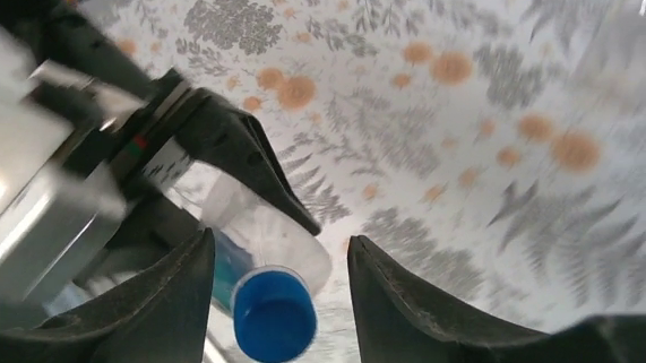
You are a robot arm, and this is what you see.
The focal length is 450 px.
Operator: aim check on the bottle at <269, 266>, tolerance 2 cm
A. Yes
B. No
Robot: B
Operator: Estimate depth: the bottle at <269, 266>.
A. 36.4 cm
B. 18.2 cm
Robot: B
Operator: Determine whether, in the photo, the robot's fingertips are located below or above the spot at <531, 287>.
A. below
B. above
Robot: B
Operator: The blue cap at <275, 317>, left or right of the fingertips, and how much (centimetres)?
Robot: left 0.2 cm
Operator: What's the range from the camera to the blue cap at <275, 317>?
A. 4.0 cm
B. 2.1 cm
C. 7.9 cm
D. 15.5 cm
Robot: D
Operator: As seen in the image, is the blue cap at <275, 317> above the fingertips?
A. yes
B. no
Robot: B
